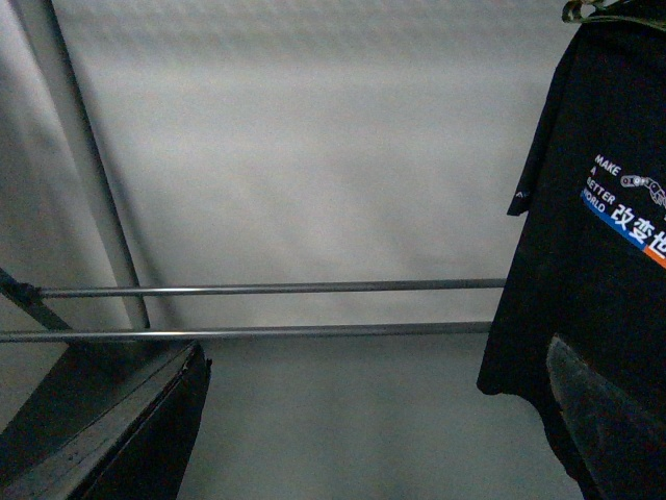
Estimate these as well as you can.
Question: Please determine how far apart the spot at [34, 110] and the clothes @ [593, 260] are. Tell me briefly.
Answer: About 138.6 cm apart.

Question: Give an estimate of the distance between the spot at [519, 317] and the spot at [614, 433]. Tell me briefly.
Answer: Estimated: 79.2 cm.

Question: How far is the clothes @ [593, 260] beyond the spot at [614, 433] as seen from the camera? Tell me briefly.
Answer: Around 57.4 cm deeper.

